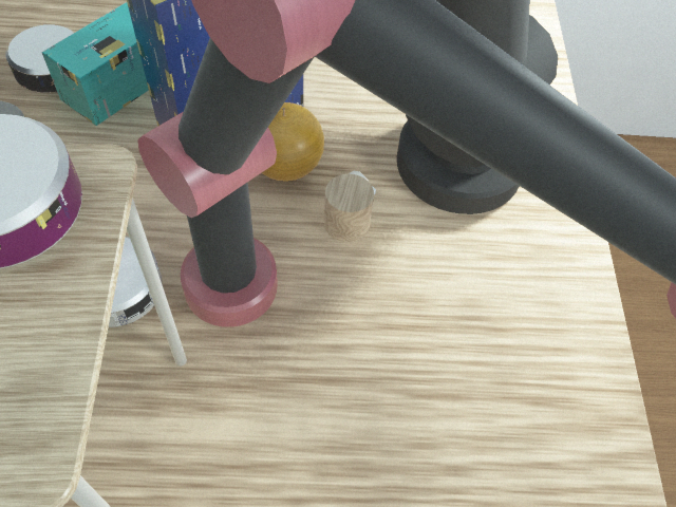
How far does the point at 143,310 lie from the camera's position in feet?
2.095

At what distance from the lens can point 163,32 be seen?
59.9cm

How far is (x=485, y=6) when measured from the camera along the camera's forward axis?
0.564m

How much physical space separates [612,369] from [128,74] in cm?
59.8

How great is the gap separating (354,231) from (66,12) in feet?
1.639

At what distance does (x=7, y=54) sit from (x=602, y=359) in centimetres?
72.0

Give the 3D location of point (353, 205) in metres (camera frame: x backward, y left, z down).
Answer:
(-0.669, -0.015, -0.047)

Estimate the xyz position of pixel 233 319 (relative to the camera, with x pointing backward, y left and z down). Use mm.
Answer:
(-633, 95, 61)

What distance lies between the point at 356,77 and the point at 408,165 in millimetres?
413

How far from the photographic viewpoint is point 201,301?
623mm

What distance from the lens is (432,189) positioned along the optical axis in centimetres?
71.3

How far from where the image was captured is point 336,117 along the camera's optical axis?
0.805m

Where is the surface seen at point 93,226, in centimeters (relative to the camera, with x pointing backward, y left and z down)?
(-38.4, 13.5, -1.5)

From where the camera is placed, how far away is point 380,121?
0.804 metres

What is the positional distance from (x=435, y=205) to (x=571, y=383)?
0.230 meters

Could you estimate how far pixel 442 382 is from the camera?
626 mm

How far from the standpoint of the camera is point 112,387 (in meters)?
0.611
